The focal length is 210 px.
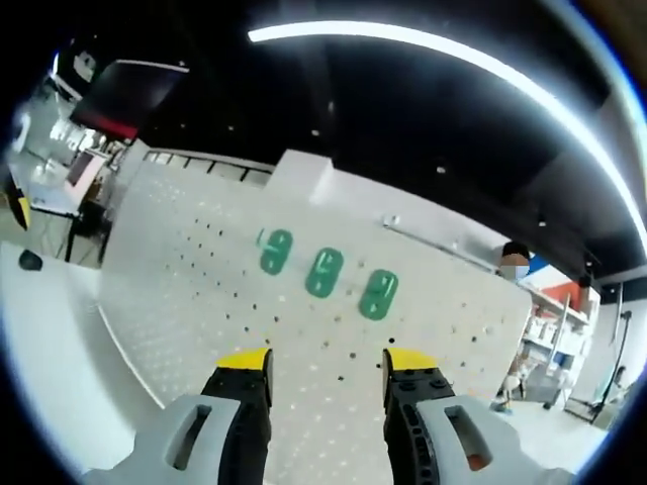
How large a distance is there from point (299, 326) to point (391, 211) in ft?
8.900

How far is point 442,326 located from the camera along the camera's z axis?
0.161 meters

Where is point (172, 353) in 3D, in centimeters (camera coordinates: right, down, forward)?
(-20.7, 13.8, 20.6)

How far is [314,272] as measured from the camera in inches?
7.57

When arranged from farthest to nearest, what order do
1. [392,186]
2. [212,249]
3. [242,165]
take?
[242,165]
[392,186]
[212,249]

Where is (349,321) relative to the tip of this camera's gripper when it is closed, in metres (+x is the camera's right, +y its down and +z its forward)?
(0.008, 0.007, 0.050)

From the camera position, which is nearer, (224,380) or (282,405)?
(224,380)

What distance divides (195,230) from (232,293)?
3.91 inches

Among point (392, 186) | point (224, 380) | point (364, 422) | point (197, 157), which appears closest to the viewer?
point (224, 380)

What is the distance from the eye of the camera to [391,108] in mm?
1628

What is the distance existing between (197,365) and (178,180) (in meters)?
0.268

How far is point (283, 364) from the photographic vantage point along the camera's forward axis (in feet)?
0.590

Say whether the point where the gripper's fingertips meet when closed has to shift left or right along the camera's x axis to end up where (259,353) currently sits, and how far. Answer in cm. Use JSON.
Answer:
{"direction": "left", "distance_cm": 4.5}

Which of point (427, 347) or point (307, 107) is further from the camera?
point (307, 107)

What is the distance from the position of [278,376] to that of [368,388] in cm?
8.6

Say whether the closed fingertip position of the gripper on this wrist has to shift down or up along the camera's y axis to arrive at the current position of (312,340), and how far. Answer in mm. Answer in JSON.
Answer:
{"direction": "down", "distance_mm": 26}

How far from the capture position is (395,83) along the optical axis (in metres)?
1.343

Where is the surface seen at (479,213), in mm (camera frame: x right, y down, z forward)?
(2022, -478, 2293)

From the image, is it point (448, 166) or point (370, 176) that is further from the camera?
point (370, 176)

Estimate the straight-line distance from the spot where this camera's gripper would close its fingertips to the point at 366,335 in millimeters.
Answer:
54

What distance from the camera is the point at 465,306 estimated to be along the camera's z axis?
16.0 cm

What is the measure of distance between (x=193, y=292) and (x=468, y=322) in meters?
0.293

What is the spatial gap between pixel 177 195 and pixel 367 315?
0.994ft

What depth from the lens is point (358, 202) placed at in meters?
2.799

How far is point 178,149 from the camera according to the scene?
151.78 inches

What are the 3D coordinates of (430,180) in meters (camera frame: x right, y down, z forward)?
(1.245, -0.840, 2.285)

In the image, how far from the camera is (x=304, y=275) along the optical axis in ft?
0.635
